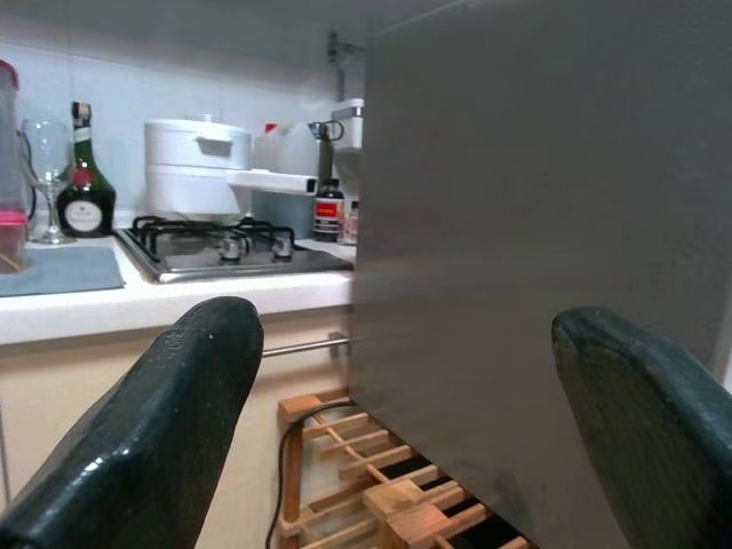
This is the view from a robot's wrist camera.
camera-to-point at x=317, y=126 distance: 1.028 metres.
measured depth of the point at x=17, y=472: 0.474 metres.
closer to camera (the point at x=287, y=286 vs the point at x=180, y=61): The point at x=287, y=286.
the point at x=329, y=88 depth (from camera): 1.163 metres.
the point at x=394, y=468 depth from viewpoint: 0.529 metres.
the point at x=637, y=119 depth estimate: 0.306 metres.
